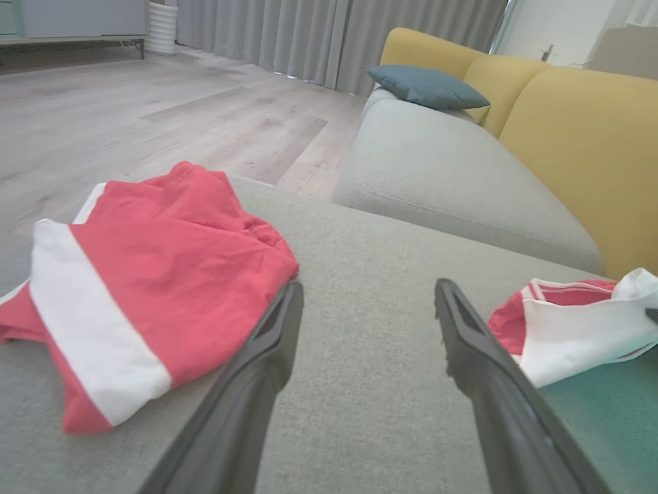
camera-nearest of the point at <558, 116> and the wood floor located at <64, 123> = point at <558, 116>
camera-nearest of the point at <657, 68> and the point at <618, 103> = point at <618, 103>
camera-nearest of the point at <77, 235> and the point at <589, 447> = point at <589, 447>
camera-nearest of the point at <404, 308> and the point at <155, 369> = point at <155, 369>
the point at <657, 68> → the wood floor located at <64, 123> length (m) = 2.208
